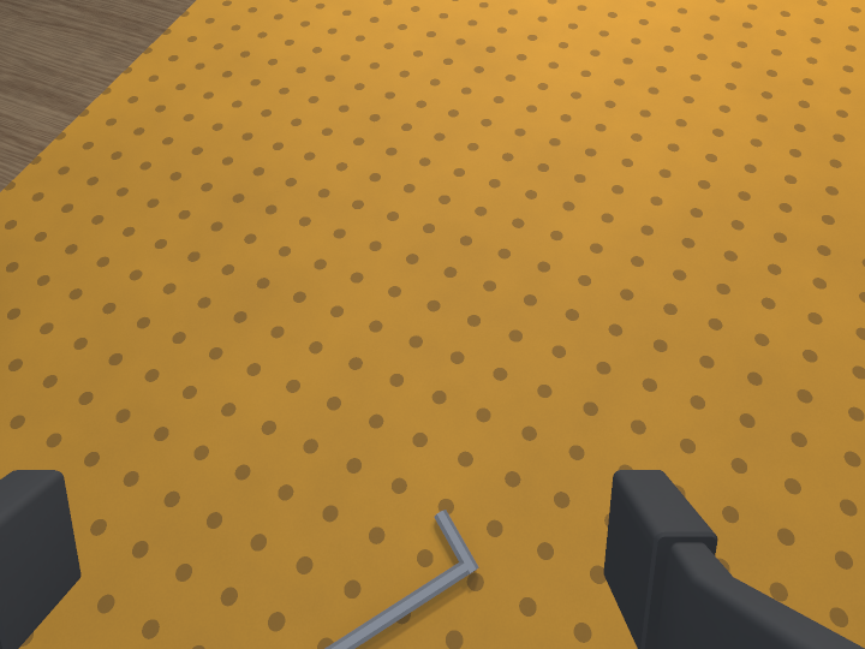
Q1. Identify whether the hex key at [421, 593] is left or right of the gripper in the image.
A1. right

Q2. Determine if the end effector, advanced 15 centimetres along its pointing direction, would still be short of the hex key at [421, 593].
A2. Nope.

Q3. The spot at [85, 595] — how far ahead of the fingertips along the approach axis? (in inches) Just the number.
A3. 3.0

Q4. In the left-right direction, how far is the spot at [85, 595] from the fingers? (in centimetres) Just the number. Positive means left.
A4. 11.0

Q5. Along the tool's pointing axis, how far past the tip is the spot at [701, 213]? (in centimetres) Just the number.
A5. 18.6

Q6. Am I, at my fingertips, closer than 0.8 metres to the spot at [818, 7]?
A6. Yep.

